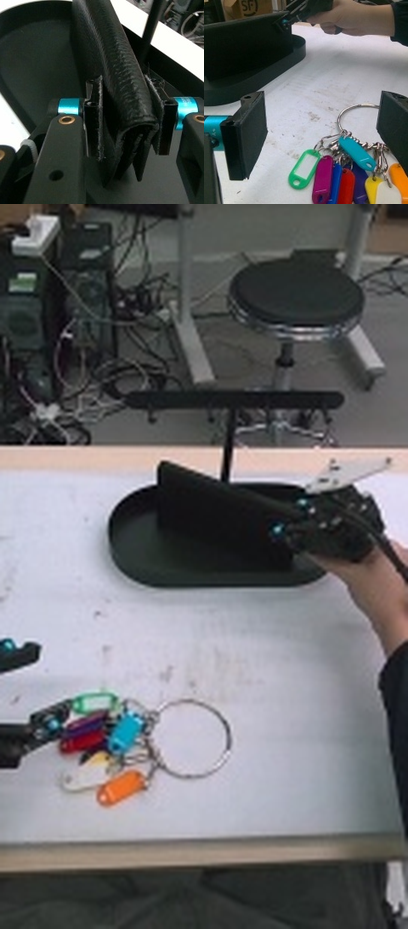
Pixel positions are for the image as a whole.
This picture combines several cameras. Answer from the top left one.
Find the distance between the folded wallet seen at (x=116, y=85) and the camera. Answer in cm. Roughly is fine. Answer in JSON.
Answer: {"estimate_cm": 10}
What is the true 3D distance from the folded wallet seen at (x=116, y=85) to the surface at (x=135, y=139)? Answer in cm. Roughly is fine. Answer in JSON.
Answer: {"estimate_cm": 3}
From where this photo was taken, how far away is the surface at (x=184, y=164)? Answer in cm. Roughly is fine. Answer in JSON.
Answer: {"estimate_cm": 8}
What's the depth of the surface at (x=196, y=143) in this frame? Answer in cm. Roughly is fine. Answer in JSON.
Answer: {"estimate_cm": 6}
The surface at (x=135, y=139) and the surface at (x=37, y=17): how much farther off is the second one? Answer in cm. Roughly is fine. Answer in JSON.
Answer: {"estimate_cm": 16}
